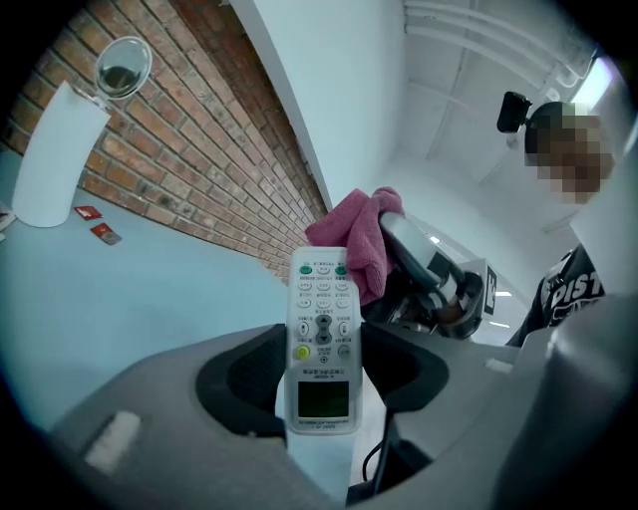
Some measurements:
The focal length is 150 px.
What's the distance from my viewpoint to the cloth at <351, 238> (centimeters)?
The camera sees the cloth at <351, 238> at a depth of 10.8 cm.
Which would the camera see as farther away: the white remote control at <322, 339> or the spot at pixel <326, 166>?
In terms of distance to the camera, between the white remote control at <322, 339> and the spot at pixel <326, 166> the larger belongs to the spot at pixel <326, 166>.
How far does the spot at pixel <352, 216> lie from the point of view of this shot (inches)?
In this image, the depth of the spot at pixel <352, 216> is roughly 4.8 in.
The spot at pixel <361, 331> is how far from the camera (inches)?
The depth of the spot at pixel <361, 331> is 3.4 in.
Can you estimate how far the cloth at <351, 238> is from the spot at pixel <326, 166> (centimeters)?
The Euclidean distance from the spot at pixel <326, 166> to the cloth at <351, 238> measures 87.5 cm.
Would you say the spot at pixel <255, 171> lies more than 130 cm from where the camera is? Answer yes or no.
No
